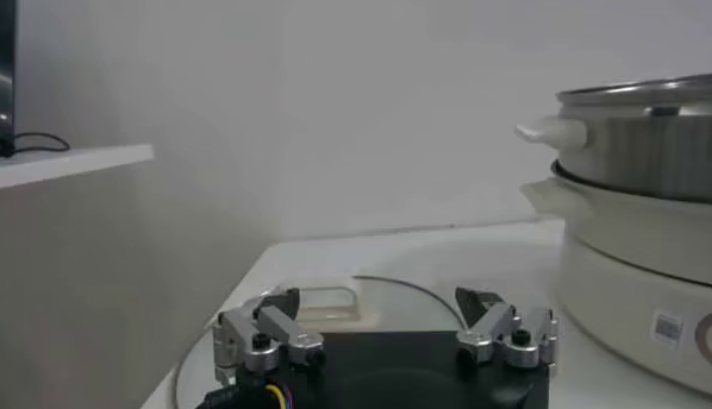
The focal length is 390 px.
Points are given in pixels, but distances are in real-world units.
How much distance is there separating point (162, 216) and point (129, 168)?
0.343 feet

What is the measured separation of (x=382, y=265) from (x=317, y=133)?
0.26m

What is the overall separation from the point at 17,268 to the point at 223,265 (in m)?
0.42

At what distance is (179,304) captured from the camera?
0.78 m

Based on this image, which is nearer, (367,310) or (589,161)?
(589,161)

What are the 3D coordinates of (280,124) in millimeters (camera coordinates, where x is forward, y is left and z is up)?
(671, 129, 137)

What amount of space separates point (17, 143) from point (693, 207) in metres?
0.94

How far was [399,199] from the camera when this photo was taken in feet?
2.27

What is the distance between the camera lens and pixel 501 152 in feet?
2.16

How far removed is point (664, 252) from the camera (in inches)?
10.63

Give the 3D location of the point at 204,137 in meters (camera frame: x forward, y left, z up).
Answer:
(0.685, 0.266, 0.117)

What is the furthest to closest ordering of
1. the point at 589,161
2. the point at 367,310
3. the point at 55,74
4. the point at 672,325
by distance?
1. the point at 55,74
2. the point at 367,310
3. the point at 589,161
4. the point at 672,325

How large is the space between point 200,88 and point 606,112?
598 mm

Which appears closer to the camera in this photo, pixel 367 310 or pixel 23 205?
pixel 367 310

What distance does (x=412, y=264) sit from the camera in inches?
22.11

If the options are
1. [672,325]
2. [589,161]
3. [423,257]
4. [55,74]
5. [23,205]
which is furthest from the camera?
[23,205]

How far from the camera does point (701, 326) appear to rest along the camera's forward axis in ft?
0.85

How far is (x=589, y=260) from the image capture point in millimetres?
334

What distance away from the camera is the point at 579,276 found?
352 mm

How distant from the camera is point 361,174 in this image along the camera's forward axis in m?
0.69

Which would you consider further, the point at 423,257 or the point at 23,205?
the point at 23,205

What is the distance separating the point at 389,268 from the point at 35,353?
0.82 m

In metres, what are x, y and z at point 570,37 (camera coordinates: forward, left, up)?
(0.606, -0.333, 0.259)
